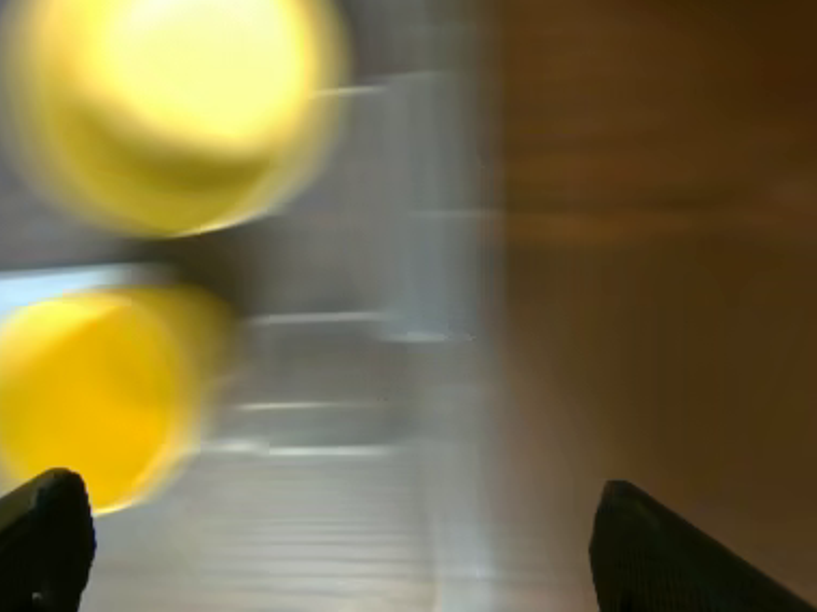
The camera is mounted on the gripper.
The forward offset of the smaller yellow cup at (91, 393) from the gripper's fingertips along the tool axis is 14.3 cm.
The alignment correction needed for the yellow bowl at (171, 65) in the tool frame is 7.2 cm left and 2.9 cm up.
The off-center distance of the smaller yellow cup at (91, 393) from the gripper centerline is 8.9 cm left.
The approach-axis offset between the TCP and the yellow bowl at (171, 65) is 24.2 cm.
